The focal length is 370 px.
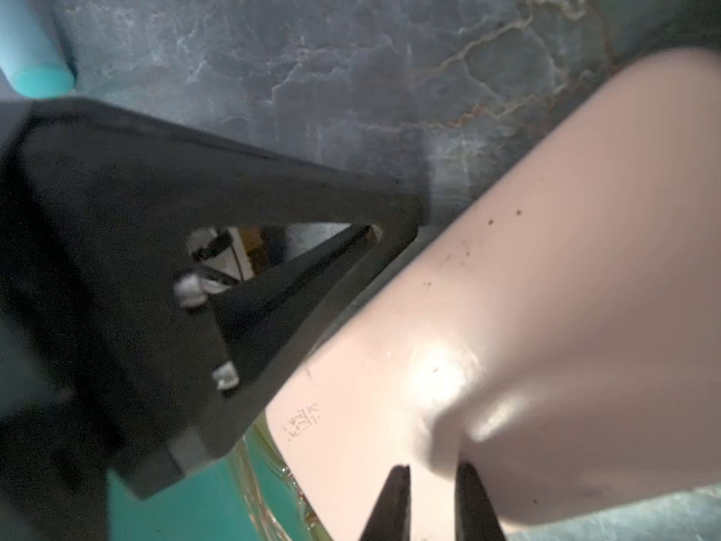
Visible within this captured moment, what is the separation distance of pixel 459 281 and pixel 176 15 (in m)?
0.152

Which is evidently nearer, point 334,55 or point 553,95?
point 553,95

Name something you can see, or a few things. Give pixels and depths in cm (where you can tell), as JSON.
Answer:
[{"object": "bench", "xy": [299, 46], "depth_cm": 12.7}, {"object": "pink glasses case", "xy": [641, 301]}]

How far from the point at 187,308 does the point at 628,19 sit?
0.105 m

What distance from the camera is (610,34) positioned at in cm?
7.3

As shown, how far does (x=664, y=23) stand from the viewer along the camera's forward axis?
6.7cm

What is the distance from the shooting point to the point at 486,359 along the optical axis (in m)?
0.082

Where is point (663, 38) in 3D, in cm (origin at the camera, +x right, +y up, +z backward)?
(6.3, 4.5, -6.7)

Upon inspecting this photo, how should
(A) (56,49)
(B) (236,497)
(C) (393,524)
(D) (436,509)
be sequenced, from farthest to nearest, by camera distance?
(A) (56,49) > (B) (236,497) > (D) (436,509) > (C) (393,524)

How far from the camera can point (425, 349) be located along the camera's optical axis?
0.092 metres

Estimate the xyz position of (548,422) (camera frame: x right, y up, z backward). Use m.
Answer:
(0.042, -0.032, -0.076)

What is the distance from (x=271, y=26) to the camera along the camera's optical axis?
5.18 inches

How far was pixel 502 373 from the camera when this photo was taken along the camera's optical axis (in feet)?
0.264

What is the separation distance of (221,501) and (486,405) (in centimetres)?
15.3

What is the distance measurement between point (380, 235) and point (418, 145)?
2.9 centimetres

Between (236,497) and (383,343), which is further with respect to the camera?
(236,497)

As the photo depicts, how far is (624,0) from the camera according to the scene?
7.0cm

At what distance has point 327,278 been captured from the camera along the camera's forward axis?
9.5 cm
